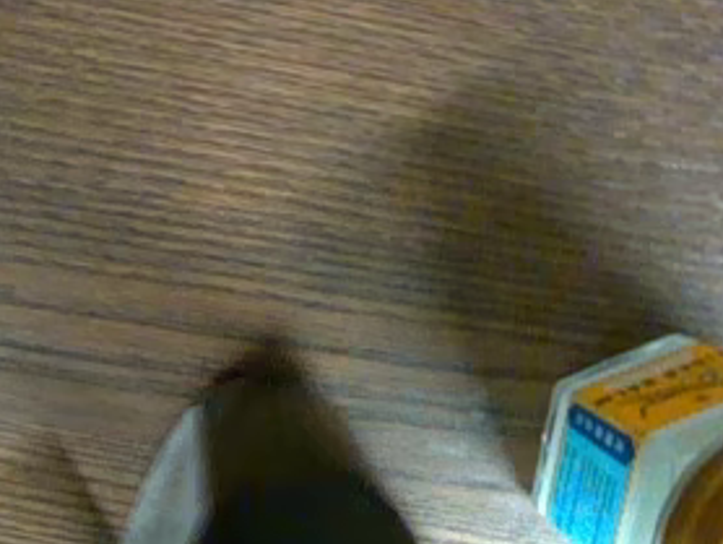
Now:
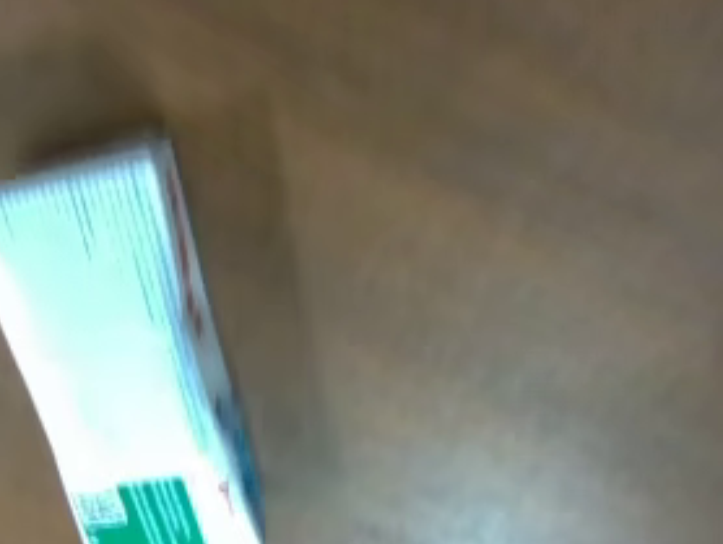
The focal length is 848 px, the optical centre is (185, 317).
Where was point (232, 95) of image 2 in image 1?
[19, 452]
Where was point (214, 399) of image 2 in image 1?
out of view
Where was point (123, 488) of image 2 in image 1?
out of view
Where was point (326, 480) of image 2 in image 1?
out of view
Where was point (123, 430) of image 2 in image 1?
out of view
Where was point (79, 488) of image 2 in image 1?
out of view
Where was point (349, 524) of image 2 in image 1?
out of view
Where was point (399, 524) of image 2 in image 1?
out of view
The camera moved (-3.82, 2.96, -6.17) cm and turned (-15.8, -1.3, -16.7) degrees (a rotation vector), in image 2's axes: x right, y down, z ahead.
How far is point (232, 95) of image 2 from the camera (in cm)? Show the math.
Match in image 1: (19, 452)
Lens distortion: small
Without the rotation = (19, 452) rotated by (15.8, 1.3, 16.7) degrees = (41, 169)
Disparity in x = 41 - 232 = -191 px
Pixels from centre = 41 - 185 = -144 px
Depth = (focal length * move right - pixels from centre * move ahead) / disparity = (848 * (-3.82) - (-144) * (-6.17)) / (-191) = (-3239.36 - 888.48) / (-191) = -4127.84 / (-191) = 21.6 cm
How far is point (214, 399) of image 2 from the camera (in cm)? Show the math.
Match in image 1: out of view, so can't triangulate
Depth ≈ 22.6 cm
